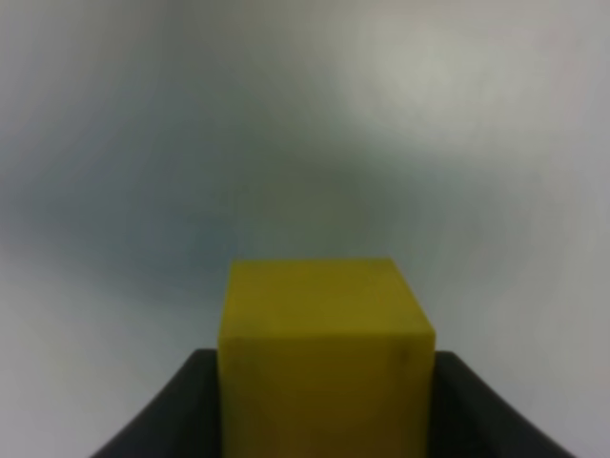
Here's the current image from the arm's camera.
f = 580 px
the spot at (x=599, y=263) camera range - 7.1 inches
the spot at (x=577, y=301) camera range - 7.3 inches
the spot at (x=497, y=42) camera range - 6.1 inches
